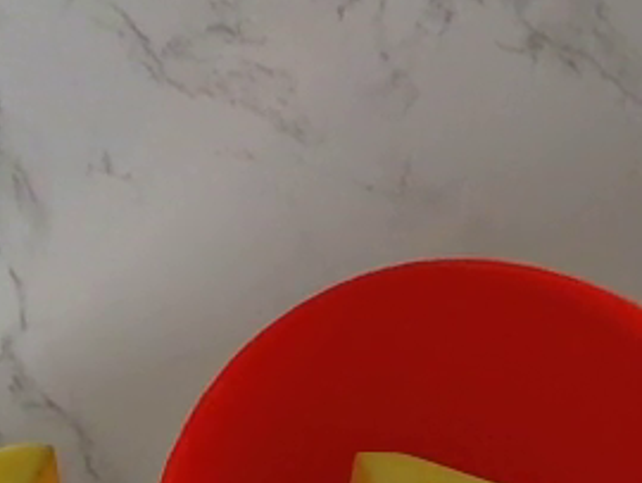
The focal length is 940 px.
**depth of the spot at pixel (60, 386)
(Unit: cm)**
27.8 cm from the camera.

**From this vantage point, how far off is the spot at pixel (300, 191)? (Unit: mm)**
Close to 300 mm.

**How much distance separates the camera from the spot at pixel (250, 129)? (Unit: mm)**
I'd estimate 304 mm.

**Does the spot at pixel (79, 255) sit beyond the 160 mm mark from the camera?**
yes

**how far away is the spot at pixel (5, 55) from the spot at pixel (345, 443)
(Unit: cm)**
About 22.8 cm, straight-line.

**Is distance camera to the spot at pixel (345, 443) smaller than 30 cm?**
yes

